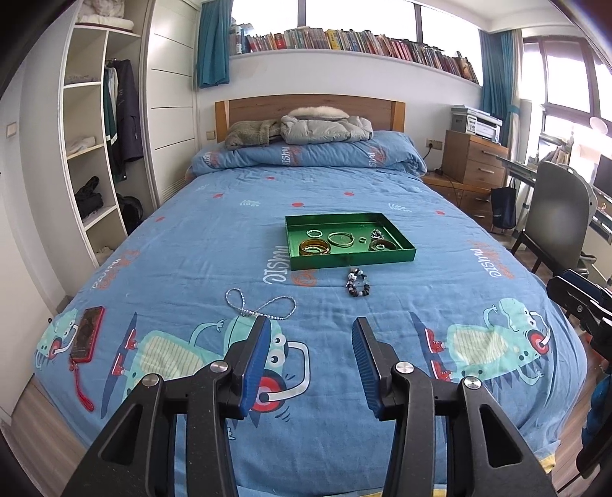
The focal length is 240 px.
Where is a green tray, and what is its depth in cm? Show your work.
Pixel: (360, 225)
Edge pixels: (288, 243), (403, 235)
Size in the image = √((403 − 288)² + (243 − 235)²) = 115 px
Real size ≈ 30.9 cm
Depth = focal length × real size / size in the image = 240 × 30.9 / 115 = 64.5 cm
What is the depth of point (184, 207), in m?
0.867
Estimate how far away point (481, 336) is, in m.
0.343
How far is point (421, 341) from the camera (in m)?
0.349
